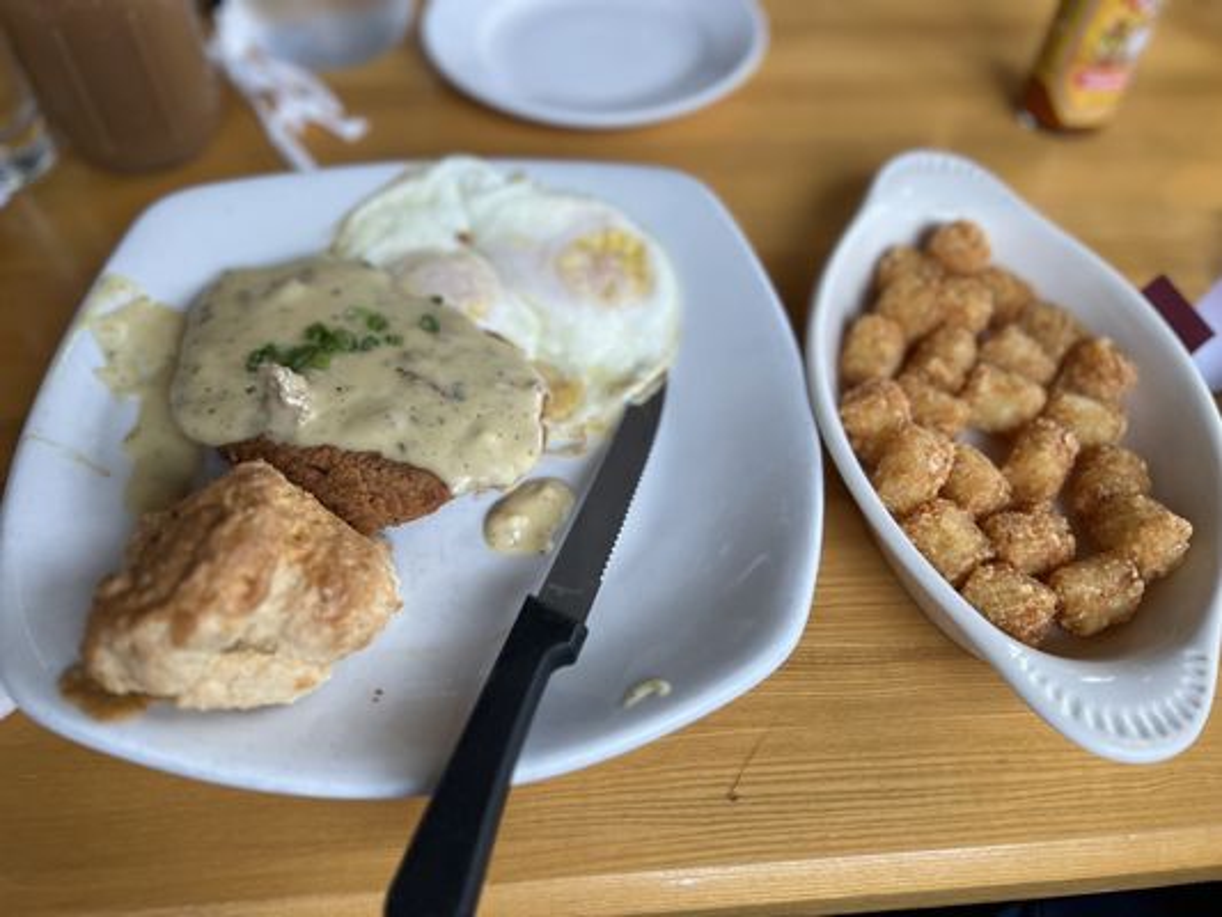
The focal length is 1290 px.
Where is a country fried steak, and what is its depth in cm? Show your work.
Location: (349, 482)
Edge pixels: (223, 445), (441, 505)
Apparent size = √((441 - 223)² + (505 - 445)²) = 226 px
Physical size ≈ 7.1 cm
Distance from the camera = focal length × physical size / apparent size = 1290 × 7.1 / 226 = 40.5 cm
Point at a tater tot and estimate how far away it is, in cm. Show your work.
Location: (1140, 533)
Edge pixels: (1092, 510), (1184, 553)
Apparent size = √((1184 - 1092)² + (553 - 510)²) = 102 px
Physical size ≈ 3.1 cm
Distance from the camera = focal length × physical size / apparent size = 1290 × 3.1 / 102 = 39.2 cm
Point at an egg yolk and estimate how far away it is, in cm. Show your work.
Location: (606, 267)
Edge pixels: (558, 260), (652, 273)
Apparent size = √((652 - 558)² + (273 - 260)²) = 95 px
Physical size ≈ 3.5 cm
Distance from the camera = focal length × physical size / apparent size = 1290 × 3.5 / 95 = 47.5 cm
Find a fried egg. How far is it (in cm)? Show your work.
Location: (535, 283)
Edge pixels: (384, 191), (668, 365)
Apparent size = √((668 - 384)² + (365 - 191)²) = 333 px
Physical size ≈ 12.3 cm
Distance from the camera = focal length × physical size / apparent size = 1290 × 12.3 / 333 = 47.6 cm
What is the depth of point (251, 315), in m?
0.436
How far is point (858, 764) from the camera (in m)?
0.374
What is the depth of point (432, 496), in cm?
40.5
